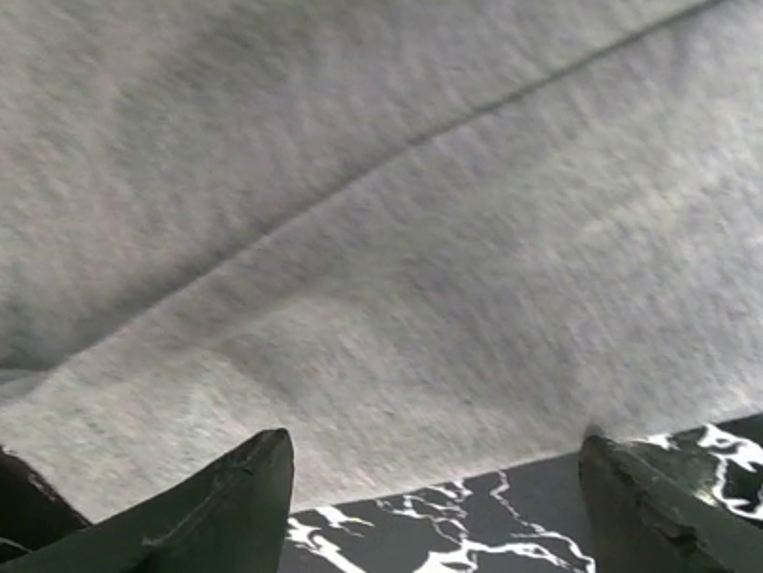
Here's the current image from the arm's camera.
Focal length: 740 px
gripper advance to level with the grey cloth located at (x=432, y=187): 1.5 cm.
